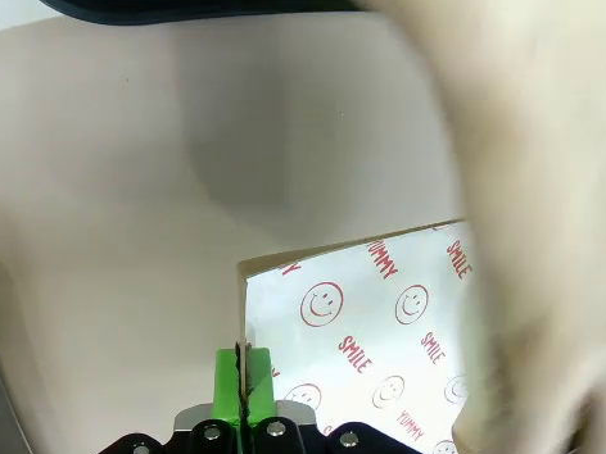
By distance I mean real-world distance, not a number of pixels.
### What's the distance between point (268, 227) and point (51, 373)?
Approximately 0.186m.

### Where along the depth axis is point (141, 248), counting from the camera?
Close to 0.281m.

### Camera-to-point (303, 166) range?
Roughly 0.296m.

